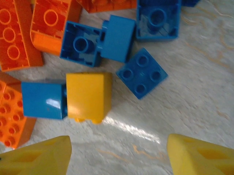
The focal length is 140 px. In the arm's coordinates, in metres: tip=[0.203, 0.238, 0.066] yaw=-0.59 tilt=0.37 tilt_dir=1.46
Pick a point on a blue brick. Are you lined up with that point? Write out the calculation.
Blue brick: at (44, 99)
Going straight down, the gripper lands at: (127, 116)
Error right in the picture ≈ -0.067 m
Error up in the picture ≈ 0.023 m
Picture right, in the arm's axes = (cos(yaw), sin(yaw)) = (cos(-0.59), sin(-0.59)) = (0.831, -0.556)
Picture up, in the arm's axes = (-sin(yaw), cos(yaw)) = (0.556, 0.831)
Move = error right × picture right + error up × picture up = -0.067 × (0.831, -0.556) + 0.023 × (0.556, 0.831) = (-0.043, 0.056) m
Target = tip + move = (0.203, 0.238) + (-0.043, 0.056) = (0.160, 0.294) m
Distance to move = √((-0.043)² + 0.056²) = 0.071 m
Lined up (within 0.02 m)? 0.071 ≥ 0.02, so no
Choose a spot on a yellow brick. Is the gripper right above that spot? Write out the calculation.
Yellow brick: at (88, 96)
Going straight down, the gripper lands at: (127, 116)
Error right in the picture ≈ -0.027 m
Error up in the picture ≈ 0.026 m
Picture right, in the arm's axes = (cos(yaw), sin(yaw)) = (cos(-0.59), sin(-0.59)) = (0.831, -0.556)
Picture up, in the arm's axes = (-sin(yaw), cos(yaw)) = (0.556, 0.831)
Move = error right × picture right + error up × picture up = -0.027 × (0.831, -0.556) + 0.026 × (0.556, 0.831) = (-0.008, 0.037) m
Target = tip + move = (0.203, 0.238) + (-0.008, 0.037) = (0.195, 0.275) m
Distance to move = √((-0.008)² + 0.037²) = 0.038 m
Lined up (within 0.02 m)? 0.038 ≥ 0.02, so no
